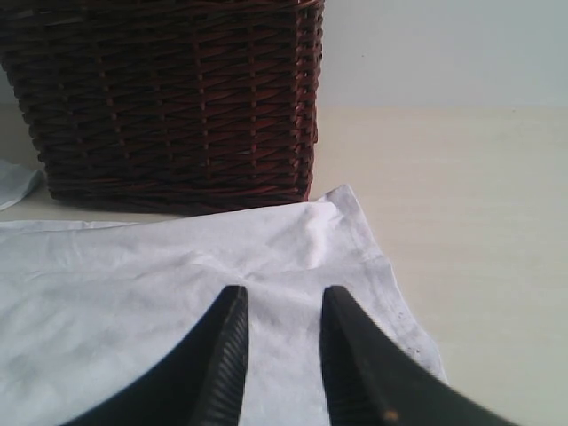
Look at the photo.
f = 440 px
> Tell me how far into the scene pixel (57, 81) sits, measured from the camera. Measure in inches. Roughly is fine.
~15 in
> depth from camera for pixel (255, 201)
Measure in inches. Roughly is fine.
~18 in
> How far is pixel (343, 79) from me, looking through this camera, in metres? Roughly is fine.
~0.68 m
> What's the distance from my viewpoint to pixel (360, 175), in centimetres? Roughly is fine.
~53 cm
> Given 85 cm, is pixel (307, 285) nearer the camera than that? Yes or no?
Yes
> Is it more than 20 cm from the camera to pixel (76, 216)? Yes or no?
Yes
